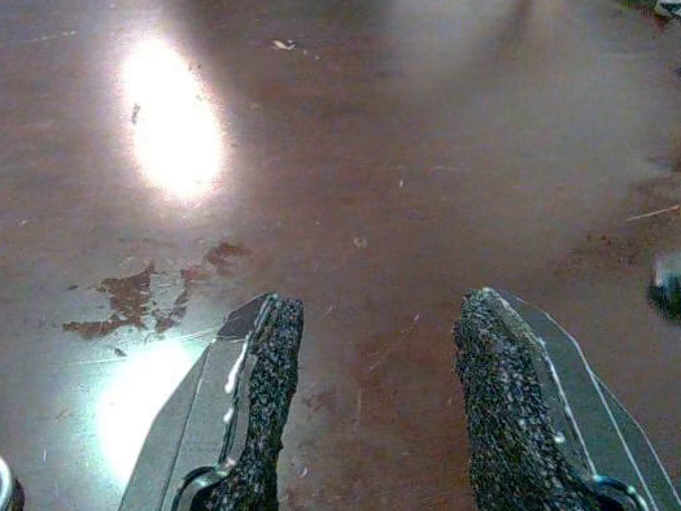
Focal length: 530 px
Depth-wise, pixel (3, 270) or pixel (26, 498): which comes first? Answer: Pixel (26, 498).
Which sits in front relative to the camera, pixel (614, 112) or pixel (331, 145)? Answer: Pixel (331, 145).
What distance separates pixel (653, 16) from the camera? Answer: Approximately 39.1 centimetres.
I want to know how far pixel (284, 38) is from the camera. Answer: Approximately 32.5 centimetres.
